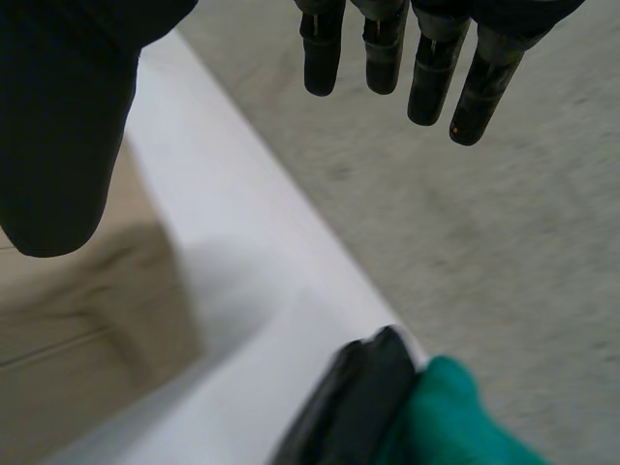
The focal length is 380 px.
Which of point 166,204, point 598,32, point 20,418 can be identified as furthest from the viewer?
point 598,32

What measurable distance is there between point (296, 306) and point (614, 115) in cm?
45.0

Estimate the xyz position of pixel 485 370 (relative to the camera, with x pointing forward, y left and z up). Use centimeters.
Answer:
(56.7, -26.8, -21.2)

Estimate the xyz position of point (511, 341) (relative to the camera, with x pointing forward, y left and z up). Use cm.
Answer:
(54.8, -29.6, -16.2)

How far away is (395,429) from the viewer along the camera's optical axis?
26.3 centimetres

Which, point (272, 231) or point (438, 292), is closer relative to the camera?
point (272, 231)

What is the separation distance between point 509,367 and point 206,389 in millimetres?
484

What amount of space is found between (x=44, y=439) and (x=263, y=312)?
7.80 inches

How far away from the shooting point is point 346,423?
23.7cm

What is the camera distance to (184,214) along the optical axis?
1.135ft

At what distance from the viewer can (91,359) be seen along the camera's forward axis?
20.4 cm

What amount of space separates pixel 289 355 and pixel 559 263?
401 mm

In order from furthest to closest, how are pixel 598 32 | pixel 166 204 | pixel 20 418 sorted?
pixel 598 32
pixel 166 204
pixel 20 418

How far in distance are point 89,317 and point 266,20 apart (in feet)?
1.74

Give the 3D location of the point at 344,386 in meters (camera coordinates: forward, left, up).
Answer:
(0.278, -0.028, -0.115)

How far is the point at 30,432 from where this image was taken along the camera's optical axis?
0.543 feet

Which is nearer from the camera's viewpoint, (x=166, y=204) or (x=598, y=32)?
(x=166, y=204)

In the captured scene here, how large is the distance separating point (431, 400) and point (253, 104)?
50.7 centimetres

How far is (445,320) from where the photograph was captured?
575mm

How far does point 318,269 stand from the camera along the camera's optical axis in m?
0.50

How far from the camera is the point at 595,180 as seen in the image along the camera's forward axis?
48.1 cm

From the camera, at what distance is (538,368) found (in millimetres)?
542
